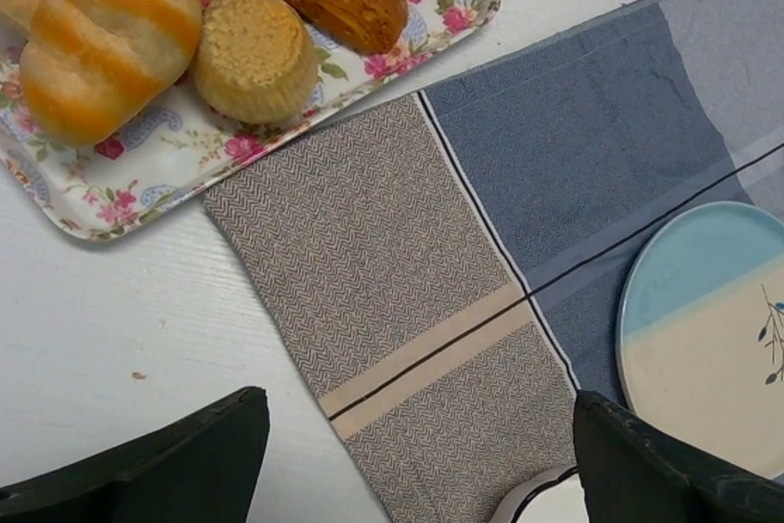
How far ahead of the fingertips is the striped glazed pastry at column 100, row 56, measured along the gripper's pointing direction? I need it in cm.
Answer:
16.3 cm
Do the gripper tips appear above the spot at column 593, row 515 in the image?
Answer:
Yes
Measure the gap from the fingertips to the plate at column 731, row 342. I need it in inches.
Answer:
13.5 in
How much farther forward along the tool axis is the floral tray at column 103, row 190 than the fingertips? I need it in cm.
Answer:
15.8 cm
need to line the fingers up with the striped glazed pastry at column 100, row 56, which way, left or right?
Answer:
Left
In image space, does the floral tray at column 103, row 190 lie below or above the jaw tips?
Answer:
Above
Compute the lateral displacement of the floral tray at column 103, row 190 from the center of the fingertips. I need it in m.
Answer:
0.170 m left
